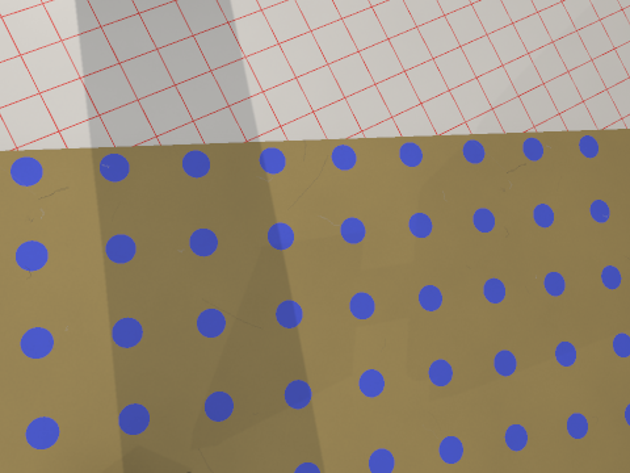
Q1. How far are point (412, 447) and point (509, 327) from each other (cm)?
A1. 6.0 cm.

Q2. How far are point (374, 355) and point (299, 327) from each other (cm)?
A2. 3.0 cm.

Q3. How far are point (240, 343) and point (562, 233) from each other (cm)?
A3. 13.9 cm.

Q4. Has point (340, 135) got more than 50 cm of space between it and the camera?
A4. No.

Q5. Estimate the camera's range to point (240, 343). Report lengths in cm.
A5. 19.8 cm.

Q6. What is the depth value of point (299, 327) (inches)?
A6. 8.1 in.

